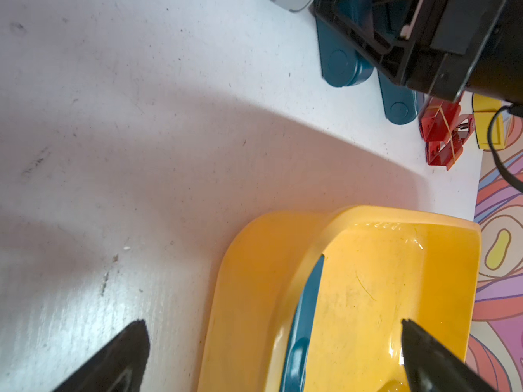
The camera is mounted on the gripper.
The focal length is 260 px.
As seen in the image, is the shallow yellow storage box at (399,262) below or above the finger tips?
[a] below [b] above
[b] above
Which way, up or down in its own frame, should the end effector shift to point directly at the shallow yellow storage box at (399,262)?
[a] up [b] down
[b] down
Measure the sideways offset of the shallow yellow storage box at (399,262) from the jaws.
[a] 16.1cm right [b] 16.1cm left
[a] 16.1cm right
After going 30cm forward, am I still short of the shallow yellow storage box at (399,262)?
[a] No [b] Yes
[a] No
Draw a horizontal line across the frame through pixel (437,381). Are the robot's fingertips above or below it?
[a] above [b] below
[a] above
